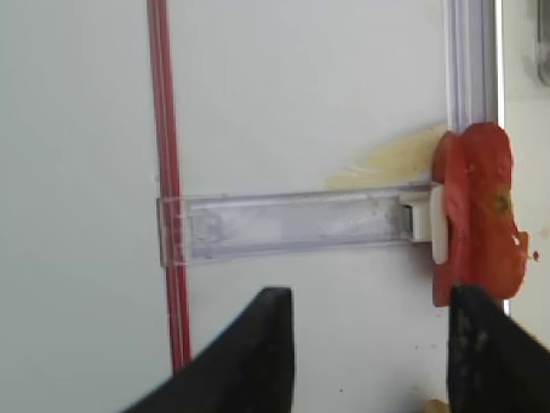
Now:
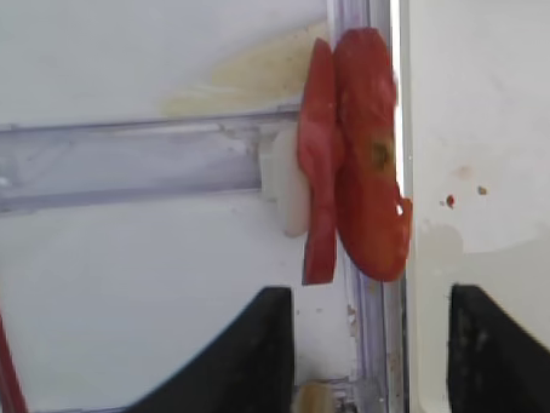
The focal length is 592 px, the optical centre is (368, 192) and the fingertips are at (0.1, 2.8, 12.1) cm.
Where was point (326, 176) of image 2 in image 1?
[463, 219]
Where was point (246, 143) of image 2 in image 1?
[386, 210]
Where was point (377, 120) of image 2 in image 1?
[500, 179]
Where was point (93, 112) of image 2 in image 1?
[281, 185]
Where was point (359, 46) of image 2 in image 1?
[484, 132]
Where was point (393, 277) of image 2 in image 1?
[512, 293]
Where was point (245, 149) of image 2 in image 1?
[384, 214]
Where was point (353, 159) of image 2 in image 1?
[477, 211]
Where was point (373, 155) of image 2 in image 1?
[496, 204]
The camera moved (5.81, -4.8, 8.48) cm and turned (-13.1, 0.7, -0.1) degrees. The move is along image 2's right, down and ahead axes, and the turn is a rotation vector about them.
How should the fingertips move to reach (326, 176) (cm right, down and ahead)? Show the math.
In image 1: (463, 219)
Lens distortion: small
Corrected for the turn = (463, 219) rotated by (13.1, -0.7, 0.1) degrees = (457, 83)
Parallax in x = 457 - 326 = 131 px
Pixels from centre = 457 - 368 = 89 px
Depth = (focal length * move right - pixels from centre * move ahead) / parallax = (592 * 5.81 - 89 * 8.48) / 131 = (3439.52 - 754.72) / 131 = 2684.8 / 131 = 20.5 cm
Right of the camera = (x - centre x) * depth / focal length = (326 - 368) * 20.5 / 592 = -1.5 cm
Down from the camera = (y - centre y) * depth / focal length = (176 - 192) * 20.5 / 592 = -0.6 cm
Offset = (right, down, depth) - fingertips = (-1.5, -0.6, 20.5) - (0.1, 2.8, 12.1) = (-1.6, -3.4, 8.4) cm
Between the fingers? no
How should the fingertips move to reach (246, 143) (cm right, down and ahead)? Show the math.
In image 1: (386, 210)
Lens distortion: small
Corrected for the turn = (386, 210) rotated by (13.1, -0.7, 0.1) degrees = (379, 73)
Parallax in x = 379 - 246 = 133 px
Pixels from centre = 379 - 368 = 11 px
Depth = (focal length * move right - pixels from centre * move ahead) / parallax = (592 * 5.81 - 11 * 8.48) / 133 = (3439.52 - 93.28) / 133 = 3346.24 / 133 = 25.2 cm
Right of the camera = (x - centre x) * depth / focal length = (246 - 368) * 25.2 / 592 = -5.2 cm
Down from the camera = (y - centre y) * depth / focal length = (143 - 192) * 25.2 / 592 = -2.1 cm
Offset = (right, down, depth) - fingertips = (-5.2, -2.1, 25.2) - (0.1, 2.8, 12.1) = (-5.3, -4.9, 13.1) cm
Between the fingers? no
